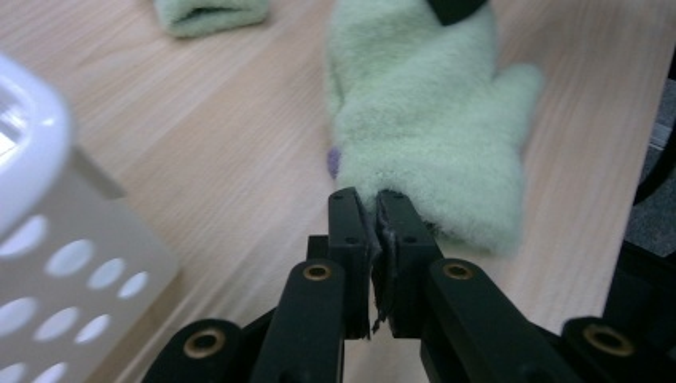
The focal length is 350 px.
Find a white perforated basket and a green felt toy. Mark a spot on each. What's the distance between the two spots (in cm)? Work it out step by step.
White perforated basket: at (88, 267), depth ≈ 8.3 cm
Green felt toy: at (431, 112), depth ≈ 13.2 cm
Offset across the image ≈ 10.7 cm
Depth offset = 13.2 − 8.3 = 4.9 cm
Total distance = √(offset across the image² + depth offset²) = √(10.7² + 4.9²) = 11.8 cm
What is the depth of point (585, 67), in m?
0.18
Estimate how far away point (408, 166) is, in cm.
10.6
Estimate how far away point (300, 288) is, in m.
0.07
